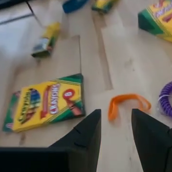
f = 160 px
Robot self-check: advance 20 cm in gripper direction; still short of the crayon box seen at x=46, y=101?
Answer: No.
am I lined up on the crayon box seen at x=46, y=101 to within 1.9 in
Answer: No.
